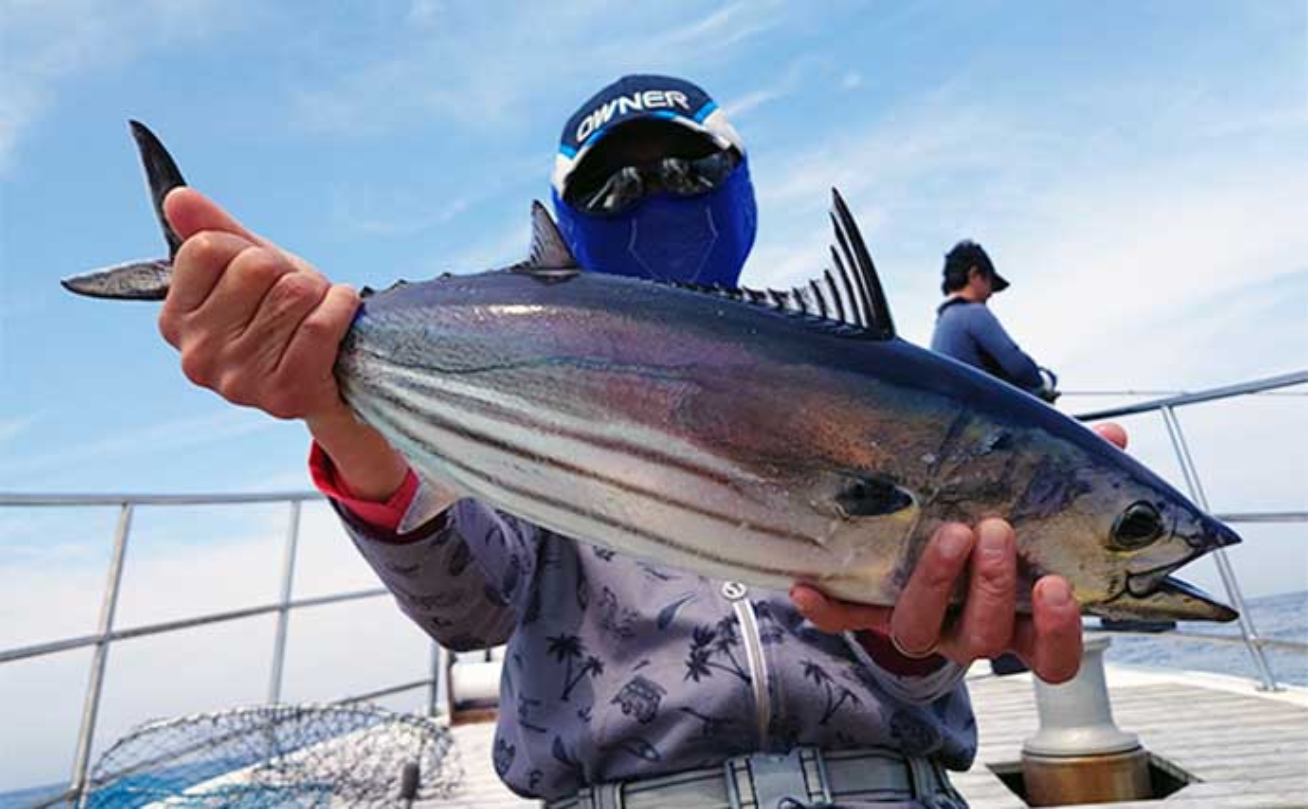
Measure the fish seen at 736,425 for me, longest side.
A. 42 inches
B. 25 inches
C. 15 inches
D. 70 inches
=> B
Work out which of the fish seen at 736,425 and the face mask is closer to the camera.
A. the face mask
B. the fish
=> B
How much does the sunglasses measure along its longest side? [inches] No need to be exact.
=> 6 inches
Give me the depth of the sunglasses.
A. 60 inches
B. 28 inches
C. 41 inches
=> C
